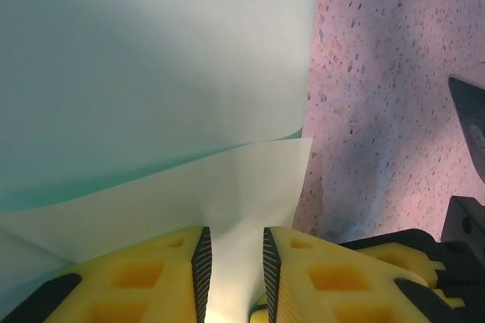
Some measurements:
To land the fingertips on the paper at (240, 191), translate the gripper 1 millimetre to the right, 9 millimetres up and 12 millimetres forward.
